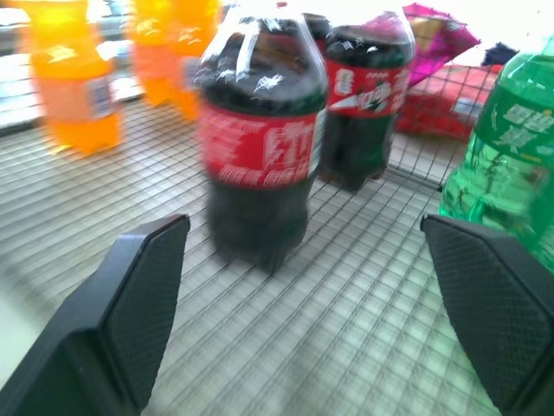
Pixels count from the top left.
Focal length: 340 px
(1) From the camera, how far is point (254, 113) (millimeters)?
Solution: 159
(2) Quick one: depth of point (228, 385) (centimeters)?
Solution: 15.5
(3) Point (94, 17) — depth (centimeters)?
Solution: 26.0
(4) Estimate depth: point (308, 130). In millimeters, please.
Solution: 177
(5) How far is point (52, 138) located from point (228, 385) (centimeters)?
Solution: 29.5
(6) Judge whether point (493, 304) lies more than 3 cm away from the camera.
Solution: yes
